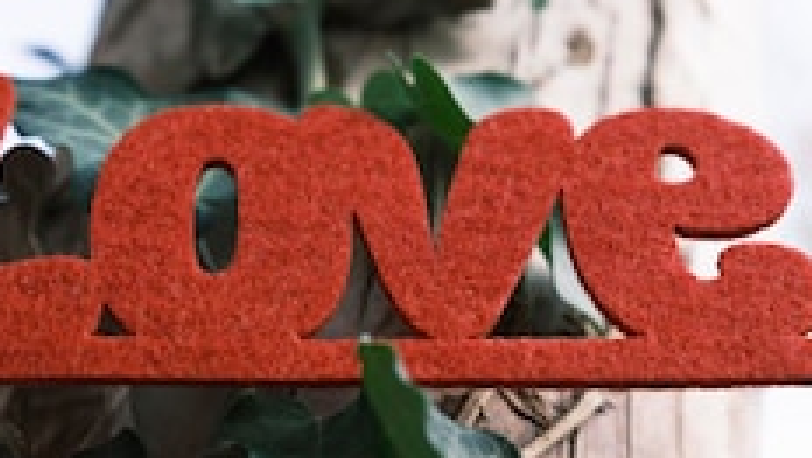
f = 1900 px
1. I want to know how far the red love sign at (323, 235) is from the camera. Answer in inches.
9.6 in.
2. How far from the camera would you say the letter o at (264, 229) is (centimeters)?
24.4 cm.
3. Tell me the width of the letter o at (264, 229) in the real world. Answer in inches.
1.2 in.
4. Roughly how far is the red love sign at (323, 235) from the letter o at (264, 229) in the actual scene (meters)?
0.008 m.
